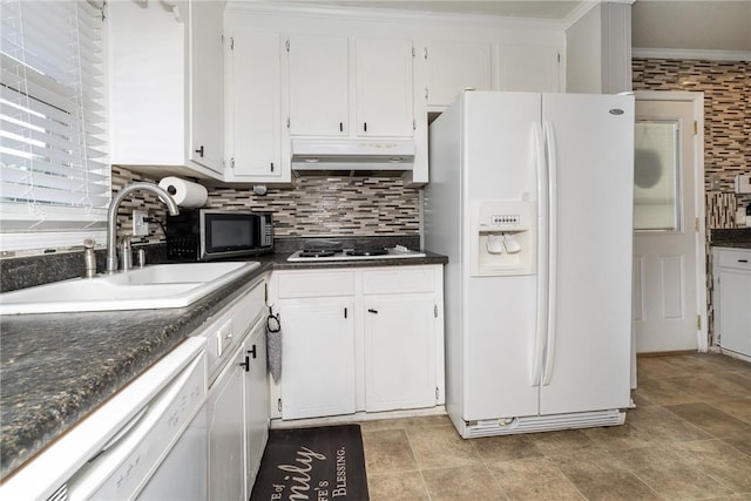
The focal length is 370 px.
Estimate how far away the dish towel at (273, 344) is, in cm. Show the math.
Endpoints: (272, 307), (273, 381)
Physical size ≈ 37.7 cm
Size in pixels = √((273 − 272)² + (381 − 307)²) = 74 px
Depth = focal length × physical size / size in pixels = 370 × 37.7 / 74 = 188.5 cm
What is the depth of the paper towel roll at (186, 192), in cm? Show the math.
Endpoints: (157, 185), (208, 197)
Physical size ≈ 24.8 cm
Size in pixels = √((208 − 157)² + (197 − 185)²) = 52 px
Depth = focal length × physical size / size in pixels = 370 × 24.8 / 52 = 176.5 cm
